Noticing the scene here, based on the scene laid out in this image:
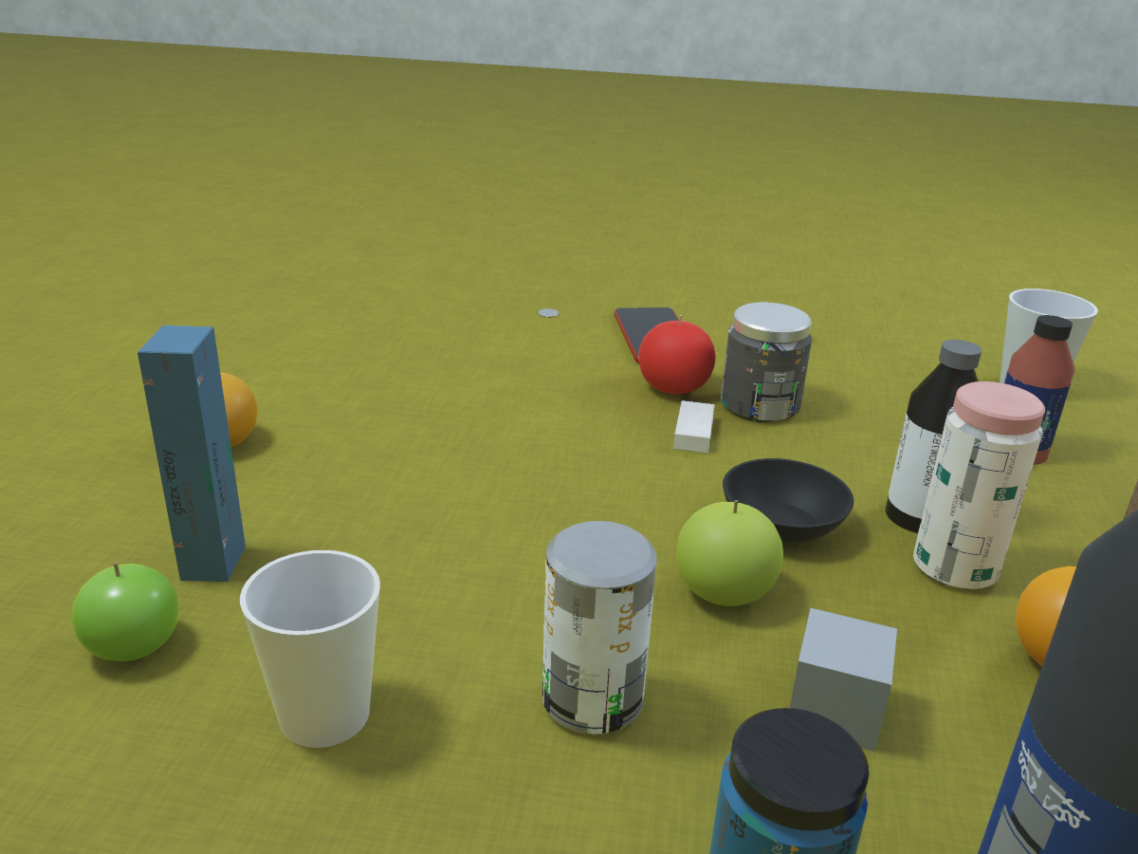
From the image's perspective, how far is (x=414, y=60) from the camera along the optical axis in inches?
120.55

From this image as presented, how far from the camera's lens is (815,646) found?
2.021 feet

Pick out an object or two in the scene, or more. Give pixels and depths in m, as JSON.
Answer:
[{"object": "can", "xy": [596, 625], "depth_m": 0.572}, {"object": "cube", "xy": [846, 673], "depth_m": 0.596}]

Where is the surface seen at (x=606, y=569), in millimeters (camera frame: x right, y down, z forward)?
(22, 82, 568)

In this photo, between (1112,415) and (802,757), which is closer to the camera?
(802,757)

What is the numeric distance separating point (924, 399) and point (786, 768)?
45.5 centimetres

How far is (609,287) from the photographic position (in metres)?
1.331

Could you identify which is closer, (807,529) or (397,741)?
(397,741)

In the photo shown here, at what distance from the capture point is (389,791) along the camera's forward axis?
0.574m

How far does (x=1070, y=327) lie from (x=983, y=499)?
10.66 inches

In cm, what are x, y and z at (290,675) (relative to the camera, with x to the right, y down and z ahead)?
(-16.0, 14.2, 56.4)

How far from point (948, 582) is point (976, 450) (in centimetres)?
11.5

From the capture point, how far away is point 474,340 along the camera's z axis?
1159mm

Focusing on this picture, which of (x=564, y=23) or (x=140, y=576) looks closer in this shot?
(x=140, y=576)

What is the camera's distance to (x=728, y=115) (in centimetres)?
244.8

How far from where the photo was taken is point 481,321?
1211 millimetres

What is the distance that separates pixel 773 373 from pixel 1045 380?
0.245m

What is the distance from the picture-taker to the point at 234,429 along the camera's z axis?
34.83 inches
